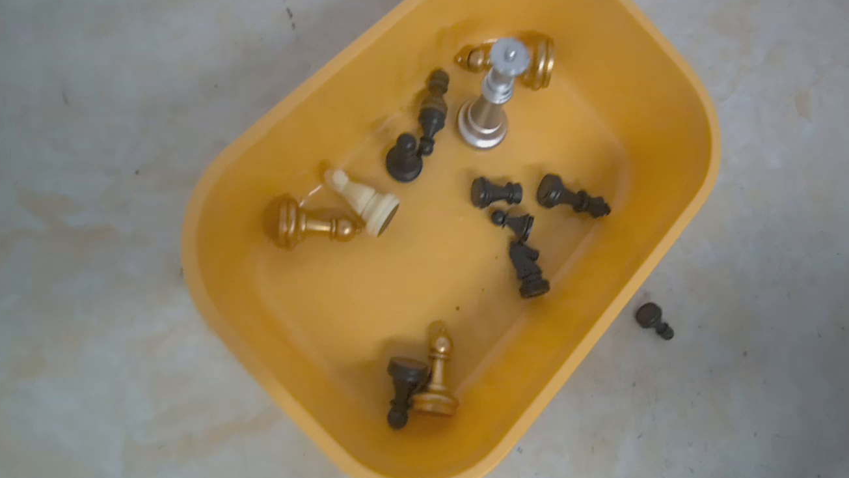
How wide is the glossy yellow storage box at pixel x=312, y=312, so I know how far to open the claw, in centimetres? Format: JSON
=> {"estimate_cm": 16}
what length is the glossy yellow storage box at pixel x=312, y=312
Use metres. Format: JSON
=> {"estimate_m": 0.24}
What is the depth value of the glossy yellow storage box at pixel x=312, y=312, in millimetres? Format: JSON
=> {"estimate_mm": 231}
